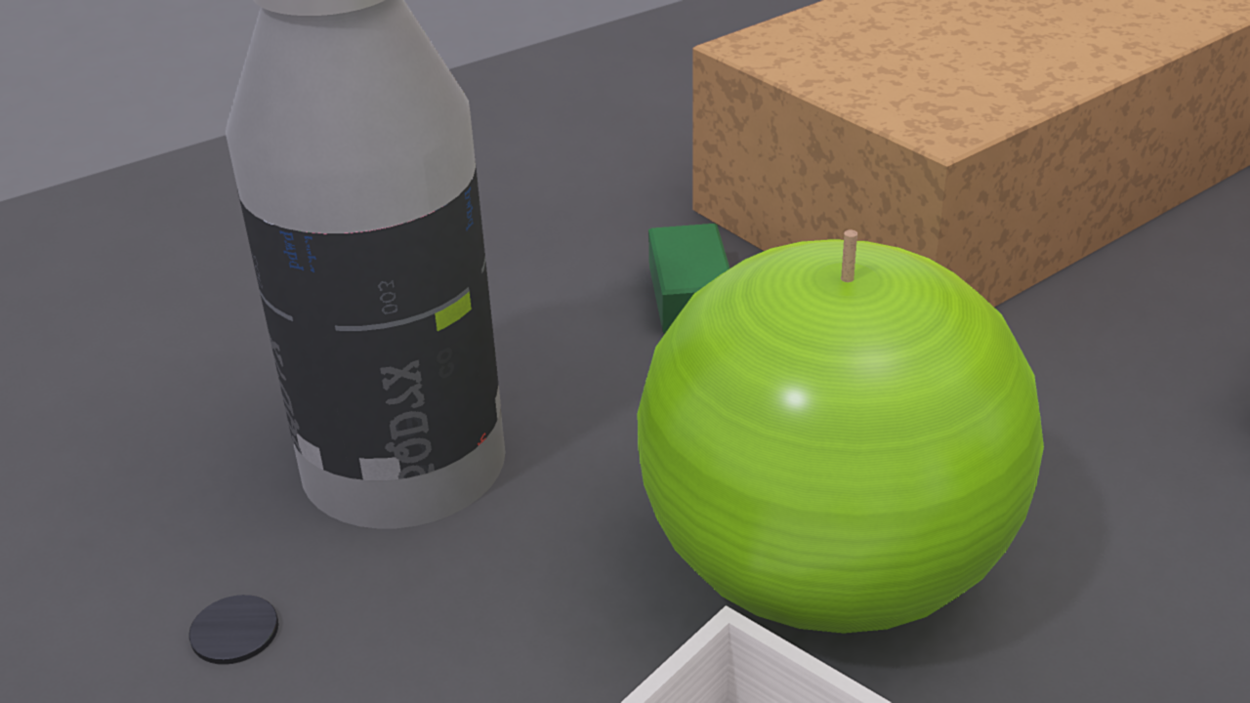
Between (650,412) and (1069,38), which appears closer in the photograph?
(650,412)

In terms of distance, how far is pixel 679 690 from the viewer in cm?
25.7

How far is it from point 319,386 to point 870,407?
0.124m

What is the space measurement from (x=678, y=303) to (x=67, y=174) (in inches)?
82.27

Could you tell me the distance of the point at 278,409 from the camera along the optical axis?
0.365 metres

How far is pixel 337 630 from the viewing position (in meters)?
0.301

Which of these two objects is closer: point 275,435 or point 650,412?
point 650,412

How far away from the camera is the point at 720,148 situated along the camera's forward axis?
1.373 feet

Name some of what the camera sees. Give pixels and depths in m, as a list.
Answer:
- block (683, 265): 0.390 m

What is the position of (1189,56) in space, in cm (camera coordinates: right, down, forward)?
(16.2, -8.5, 39.8)

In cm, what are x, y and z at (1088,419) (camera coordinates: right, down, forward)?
(11.7, 1.7, 35.2)

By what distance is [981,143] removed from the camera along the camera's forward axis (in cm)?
35.5

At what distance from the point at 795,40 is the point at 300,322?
187 mm

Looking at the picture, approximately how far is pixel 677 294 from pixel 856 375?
0.132 meters

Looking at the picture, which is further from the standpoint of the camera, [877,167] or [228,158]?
[228,158]

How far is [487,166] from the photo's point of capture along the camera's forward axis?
472 millimetres

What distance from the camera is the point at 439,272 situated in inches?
11.57

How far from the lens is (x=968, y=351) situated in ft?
0.852
